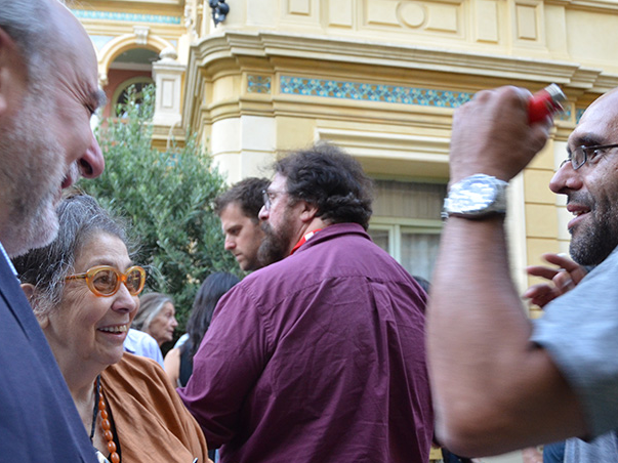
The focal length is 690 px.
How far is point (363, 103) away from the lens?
7278 millimetres

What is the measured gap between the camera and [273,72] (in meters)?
7.05

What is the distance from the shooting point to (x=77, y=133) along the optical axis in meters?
1.12

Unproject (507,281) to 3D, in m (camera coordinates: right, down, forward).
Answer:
(0.27, 0.07, 0.98)

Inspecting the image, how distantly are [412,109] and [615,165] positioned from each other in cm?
621

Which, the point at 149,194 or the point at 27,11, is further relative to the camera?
the point at 149,194

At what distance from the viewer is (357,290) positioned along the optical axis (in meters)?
2.27

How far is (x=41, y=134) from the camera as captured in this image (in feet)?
3.31

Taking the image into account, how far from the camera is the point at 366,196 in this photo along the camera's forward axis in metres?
2.69

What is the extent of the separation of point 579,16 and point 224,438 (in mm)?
7485

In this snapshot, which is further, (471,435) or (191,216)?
(191,216)

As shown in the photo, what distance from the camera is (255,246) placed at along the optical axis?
375 centimetres

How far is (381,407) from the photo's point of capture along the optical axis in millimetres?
2173

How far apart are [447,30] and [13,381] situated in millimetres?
7544

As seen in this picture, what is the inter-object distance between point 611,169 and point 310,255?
1.17 m

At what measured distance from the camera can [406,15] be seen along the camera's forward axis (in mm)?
7562

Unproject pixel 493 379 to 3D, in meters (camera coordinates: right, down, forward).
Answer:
(0.24, 0.19, 0.90)

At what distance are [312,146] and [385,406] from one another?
1.27 meters

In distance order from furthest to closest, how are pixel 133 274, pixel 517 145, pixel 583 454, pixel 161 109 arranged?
1. pixel 161 109
2. pixel 133 274
3. pixel 583 454
4. pixel 517 145

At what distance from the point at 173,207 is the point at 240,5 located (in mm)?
2246

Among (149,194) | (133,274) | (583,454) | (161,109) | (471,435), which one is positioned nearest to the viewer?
(471,435)

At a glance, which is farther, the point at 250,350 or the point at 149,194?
the point at 149,194

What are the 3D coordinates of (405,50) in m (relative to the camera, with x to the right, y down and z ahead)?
(0.99, -1.87, 7.28)
